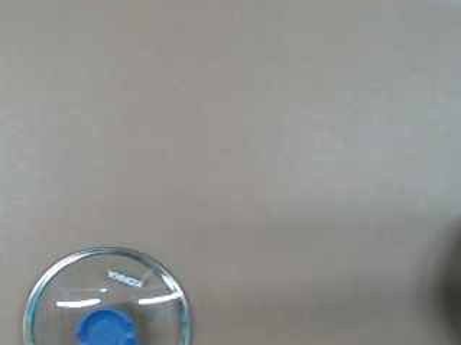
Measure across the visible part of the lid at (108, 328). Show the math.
True size ≈ 17.4 cm
Edge pixels: (23, 328), (190, 328)
Size in the image = 190 - 23 = 167 px
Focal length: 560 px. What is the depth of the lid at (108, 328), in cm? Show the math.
Depth = focal length × true size / size in the image = 560 × 17.4 / 167 = 58.3 cm
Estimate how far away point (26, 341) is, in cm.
58.6
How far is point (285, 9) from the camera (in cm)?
58.0
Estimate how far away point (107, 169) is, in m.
0.582
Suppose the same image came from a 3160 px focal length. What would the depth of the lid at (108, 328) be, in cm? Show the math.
Depth = focal length × true size / size in the image = 3160 × 17.4 / 167 = 329.2 cm
